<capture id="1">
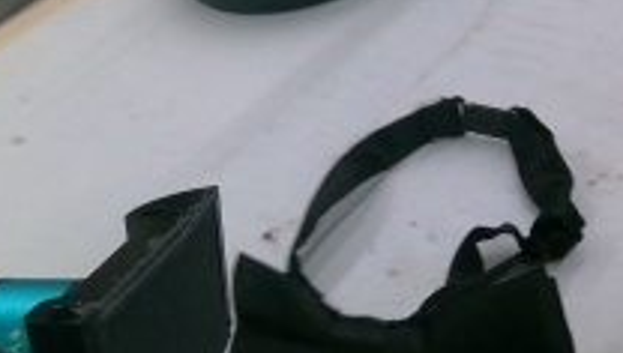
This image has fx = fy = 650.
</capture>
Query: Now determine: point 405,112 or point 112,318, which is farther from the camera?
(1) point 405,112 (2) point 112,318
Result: (1) point 405,112
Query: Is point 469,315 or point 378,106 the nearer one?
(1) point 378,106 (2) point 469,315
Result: (2) point 469,315
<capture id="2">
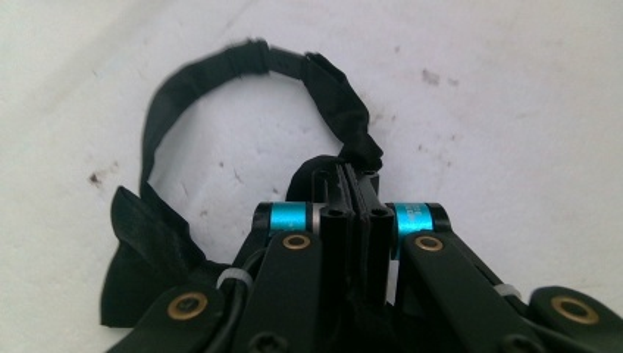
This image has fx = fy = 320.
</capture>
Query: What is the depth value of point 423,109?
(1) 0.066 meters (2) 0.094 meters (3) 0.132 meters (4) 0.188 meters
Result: (3) 0.132 meters
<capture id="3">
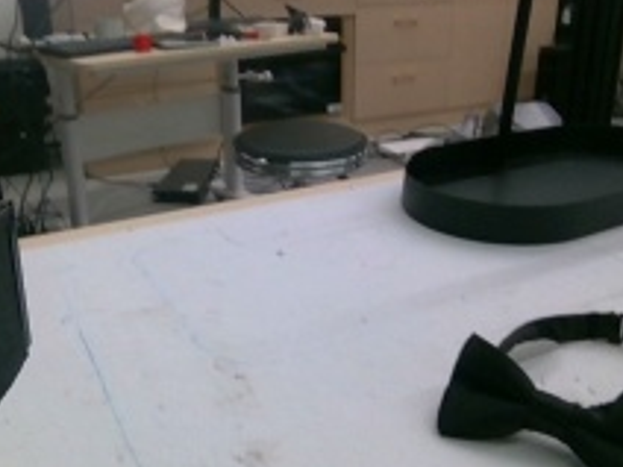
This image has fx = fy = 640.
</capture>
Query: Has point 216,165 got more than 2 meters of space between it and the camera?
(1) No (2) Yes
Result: (2) Yes
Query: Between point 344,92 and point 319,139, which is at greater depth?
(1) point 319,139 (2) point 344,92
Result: (2) point 344,92
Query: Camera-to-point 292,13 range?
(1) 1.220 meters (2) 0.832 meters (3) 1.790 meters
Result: (3) 1.790 meters
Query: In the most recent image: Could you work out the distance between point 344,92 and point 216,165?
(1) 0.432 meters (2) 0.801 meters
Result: (2) 0.801 meters
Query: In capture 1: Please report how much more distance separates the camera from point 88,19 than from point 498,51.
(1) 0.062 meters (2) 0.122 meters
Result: (2) 0.122 meters
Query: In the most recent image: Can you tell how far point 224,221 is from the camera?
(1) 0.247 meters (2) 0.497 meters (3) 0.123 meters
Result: (2) 0.497 meters
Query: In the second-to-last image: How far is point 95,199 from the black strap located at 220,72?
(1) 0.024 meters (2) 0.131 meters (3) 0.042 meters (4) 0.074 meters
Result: (4) 0.074 meters
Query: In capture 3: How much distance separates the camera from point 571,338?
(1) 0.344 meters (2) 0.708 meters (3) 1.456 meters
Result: (1) 0.344 meters
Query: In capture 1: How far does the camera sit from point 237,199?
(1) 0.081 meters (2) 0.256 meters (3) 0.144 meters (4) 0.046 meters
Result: (2) 0.256 meters
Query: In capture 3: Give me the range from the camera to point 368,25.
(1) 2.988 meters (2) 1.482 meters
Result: (1) 2.988 meters
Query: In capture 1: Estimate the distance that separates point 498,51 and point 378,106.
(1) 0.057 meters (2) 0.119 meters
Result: (1) 0.057 meters
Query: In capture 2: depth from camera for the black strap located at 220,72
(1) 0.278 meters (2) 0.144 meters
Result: (2) 0.144 meters
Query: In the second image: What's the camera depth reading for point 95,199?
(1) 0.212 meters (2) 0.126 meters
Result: (2) 0.126 meters
